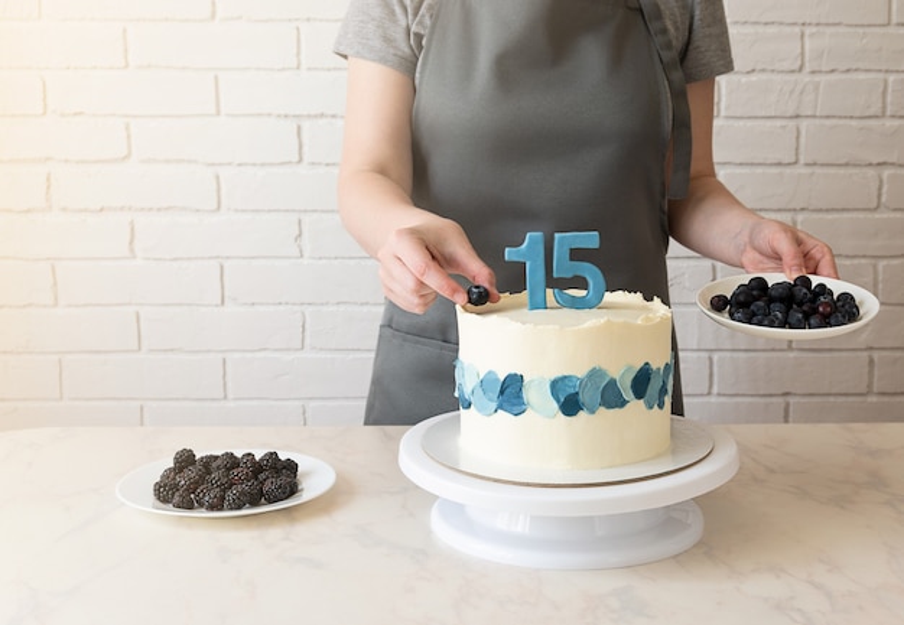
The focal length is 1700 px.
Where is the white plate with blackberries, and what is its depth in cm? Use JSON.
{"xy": [226, 482], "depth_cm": 146.3}
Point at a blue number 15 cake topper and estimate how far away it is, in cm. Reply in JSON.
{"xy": [559, 269], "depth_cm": 146.5}
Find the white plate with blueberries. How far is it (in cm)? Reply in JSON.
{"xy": [787, 306], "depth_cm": 156.0}
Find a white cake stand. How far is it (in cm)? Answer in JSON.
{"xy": [566, 511], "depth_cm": 129.9}
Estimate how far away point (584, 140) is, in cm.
186.0
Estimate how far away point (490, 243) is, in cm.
187.1
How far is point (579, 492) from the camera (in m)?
1.316
